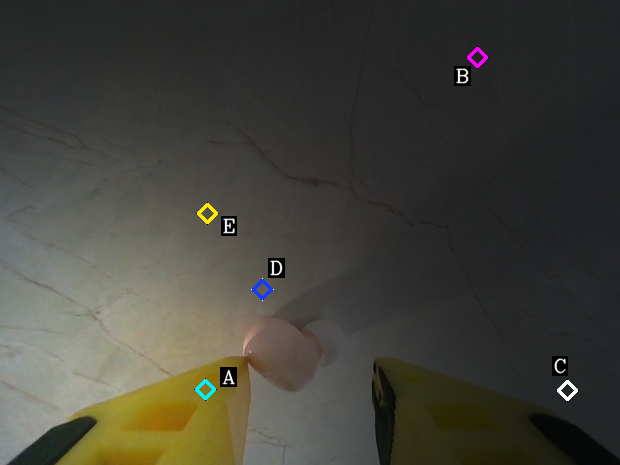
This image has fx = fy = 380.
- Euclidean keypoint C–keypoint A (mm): 188
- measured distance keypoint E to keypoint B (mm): 74
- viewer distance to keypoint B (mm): 91
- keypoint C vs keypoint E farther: keypoint C
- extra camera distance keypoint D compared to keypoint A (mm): 22
